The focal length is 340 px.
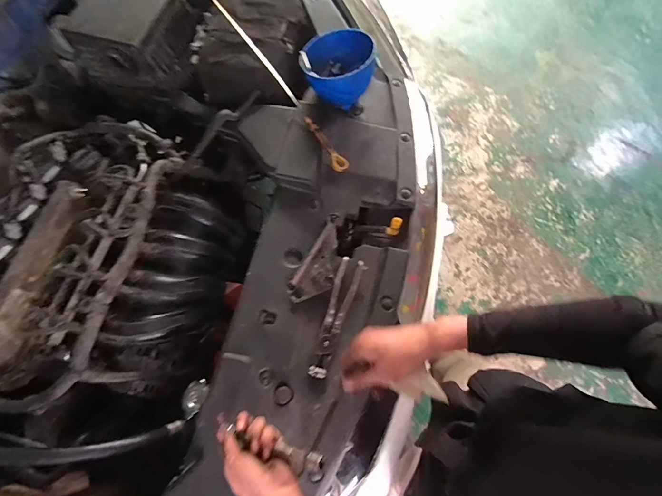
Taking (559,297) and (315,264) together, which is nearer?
(315,264)

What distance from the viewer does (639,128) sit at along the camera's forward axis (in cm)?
187.5

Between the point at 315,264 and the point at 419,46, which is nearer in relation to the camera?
the point at 315,264

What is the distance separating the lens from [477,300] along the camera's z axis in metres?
1.45

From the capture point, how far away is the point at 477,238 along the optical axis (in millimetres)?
1555

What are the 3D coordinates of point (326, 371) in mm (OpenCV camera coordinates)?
(-8, 205, 560)

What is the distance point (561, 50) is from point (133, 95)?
2.33m

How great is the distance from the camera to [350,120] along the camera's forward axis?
27.95 inches

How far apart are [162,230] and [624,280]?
6.125 ft

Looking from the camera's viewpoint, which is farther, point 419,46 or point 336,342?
point 419,46

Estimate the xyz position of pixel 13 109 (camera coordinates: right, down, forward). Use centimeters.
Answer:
(-81.0, -35.3, 86.3)

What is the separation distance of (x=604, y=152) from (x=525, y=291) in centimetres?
97.6

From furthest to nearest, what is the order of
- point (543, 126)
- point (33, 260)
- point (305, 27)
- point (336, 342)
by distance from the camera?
point (543, 126) → point (305, 27) → point (33, 260) → point (336, 342)

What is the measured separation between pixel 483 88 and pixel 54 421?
2.20m

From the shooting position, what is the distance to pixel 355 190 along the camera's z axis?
2.257ft

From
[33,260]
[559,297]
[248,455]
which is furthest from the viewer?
[559,297]

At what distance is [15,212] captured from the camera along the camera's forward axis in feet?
2.12

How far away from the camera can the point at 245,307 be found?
571mm

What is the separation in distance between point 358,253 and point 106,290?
0.44 m

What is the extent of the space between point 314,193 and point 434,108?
1.41 meters

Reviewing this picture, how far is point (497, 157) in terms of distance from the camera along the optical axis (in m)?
1.73

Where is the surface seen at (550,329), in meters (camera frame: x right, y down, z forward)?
(0.231, 0.086, 0.356)

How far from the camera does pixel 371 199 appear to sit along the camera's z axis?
0.68 metres
